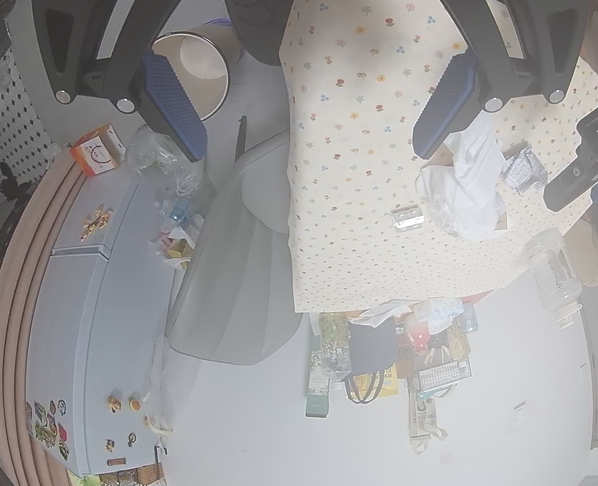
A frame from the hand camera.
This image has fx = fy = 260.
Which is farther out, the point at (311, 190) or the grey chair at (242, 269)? The grey chair at (242, 269) is the more distant one.
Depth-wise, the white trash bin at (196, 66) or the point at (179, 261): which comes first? The white trash bin at (196, 66), I think.
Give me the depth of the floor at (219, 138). Close to 106.4 cm.
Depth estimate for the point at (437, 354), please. Roughly 89.0 cm.
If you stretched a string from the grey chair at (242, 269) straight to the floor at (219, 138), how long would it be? ~64.2 cm
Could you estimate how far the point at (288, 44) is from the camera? Its depth is about 19.2 cm.
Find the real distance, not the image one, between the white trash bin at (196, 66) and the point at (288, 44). About 61.0 cm.
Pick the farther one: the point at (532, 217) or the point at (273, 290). the point at (273, 290)
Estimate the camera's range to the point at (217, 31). Estimated at 47.3 cm.
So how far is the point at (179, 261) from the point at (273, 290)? Straight line: 62.1 cm.
